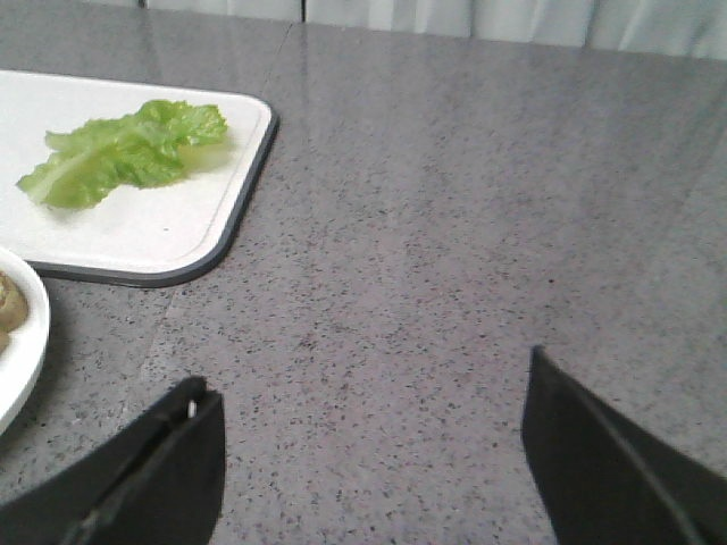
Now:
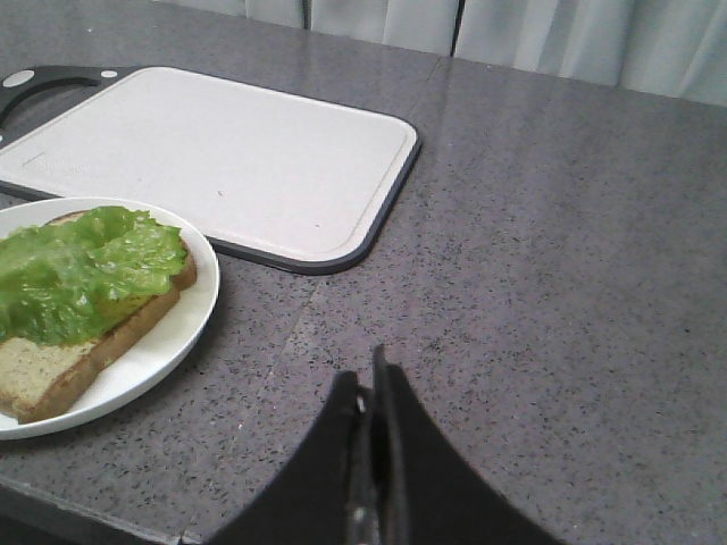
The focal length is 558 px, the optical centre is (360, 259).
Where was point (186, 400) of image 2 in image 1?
[28, 459]
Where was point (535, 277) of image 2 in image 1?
[404, 250]
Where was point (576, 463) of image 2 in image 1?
[454, 440]
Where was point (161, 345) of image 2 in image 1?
out of view
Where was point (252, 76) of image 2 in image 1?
[82, 65]
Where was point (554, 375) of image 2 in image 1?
[428, 351]
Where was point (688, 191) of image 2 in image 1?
[544, 137]
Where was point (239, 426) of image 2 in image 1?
hidden
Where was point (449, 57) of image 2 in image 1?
[301, 23]
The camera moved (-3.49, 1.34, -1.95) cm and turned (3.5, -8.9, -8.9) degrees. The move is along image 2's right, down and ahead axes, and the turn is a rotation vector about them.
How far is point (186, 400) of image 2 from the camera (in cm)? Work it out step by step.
In image 1: (28, 459)
Lens distortion: small
Without the rotation = (28, 459) rotated by (-3.5, 8.9, 8.9) degrees = (104, 436)
Shift in x = 104 − 186 = -82 px
Pixels from centre = 104 − 360 = -256 px
Depth = (focal length × move right − pixels from centre × move ahead) ÷ shift = (558 × (-3.49) − (-256) × (-1.95)) ÷ (-82) = (-1947.42 − 499.2) ÷ (-82) = -2446.62 ÷ (-82) = 29.8 cm
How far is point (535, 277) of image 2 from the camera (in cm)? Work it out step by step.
In image 1: (404, 250)
Lens distortion: small
Without the rotation = (404, 250) rotated by (-3.5, 8.9, 8.9) degrees = (491, 298)
Shift in x = 491 − 535 = -44 px
Pixels from centre = 491 − 360 = 131 px
Depth = (focal length × move right − pixels from centre × move ahead) ÷ shift = (558 × (-3.49) − 131 × (-1.95)) ÷ (-44) = (-1947.42 − (-255.45)) ÷ (-44) = -1691.97 ÷ (-44) = 38.5 cm
